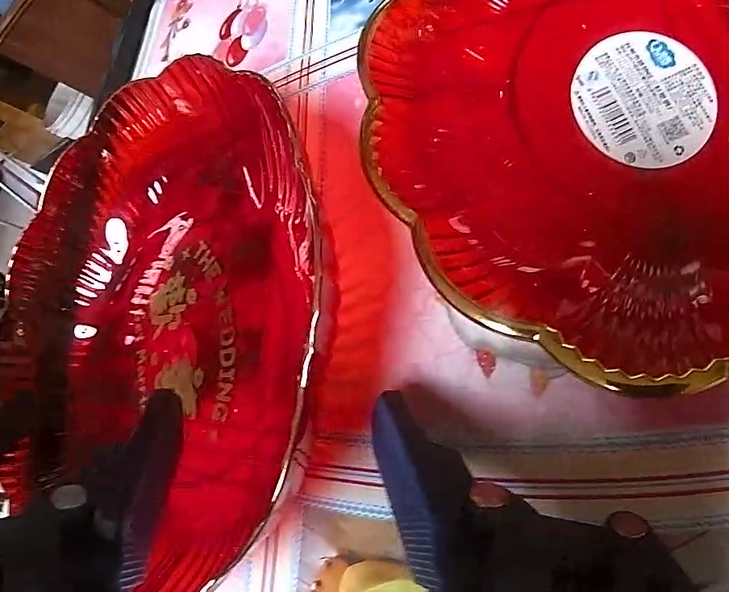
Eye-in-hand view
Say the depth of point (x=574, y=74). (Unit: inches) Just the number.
5
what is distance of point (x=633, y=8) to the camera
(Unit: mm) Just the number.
117
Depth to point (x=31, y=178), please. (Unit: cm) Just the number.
183
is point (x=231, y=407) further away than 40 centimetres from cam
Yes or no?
No
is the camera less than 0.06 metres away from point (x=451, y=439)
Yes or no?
No
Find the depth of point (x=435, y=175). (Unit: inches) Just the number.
5
